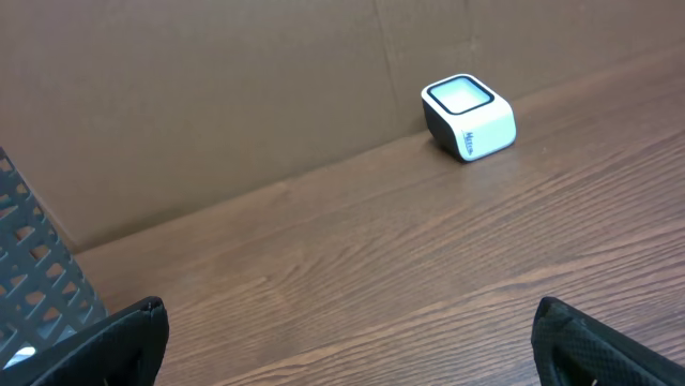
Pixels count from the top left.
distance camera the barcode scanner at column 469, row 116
It's about 18.6 inches away.
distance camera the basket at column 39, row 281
It's about 11.0 inches away.
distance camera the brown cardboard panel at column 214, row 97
It's about 22.7 inches away.
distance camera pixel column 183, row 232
It's about 22.9 inches away.
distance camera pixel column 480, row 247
It's about 13.6 inches away.
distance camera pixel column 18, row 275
It's about 10.4 inches away.
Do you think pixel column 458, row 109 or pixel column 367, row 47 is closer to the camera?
Pixel column 458, row 109 is closest.
